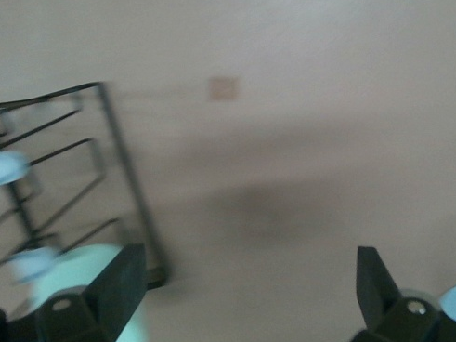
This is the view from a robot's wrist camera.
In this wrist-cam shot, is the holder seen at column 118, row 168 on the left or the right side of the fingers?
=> left
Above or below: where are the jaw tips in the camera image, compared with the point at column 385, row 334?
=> above
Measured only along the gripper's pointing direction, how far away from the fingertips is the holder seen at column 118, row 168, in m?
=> 0.213
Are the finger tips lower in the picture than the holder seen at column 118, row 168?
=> yes
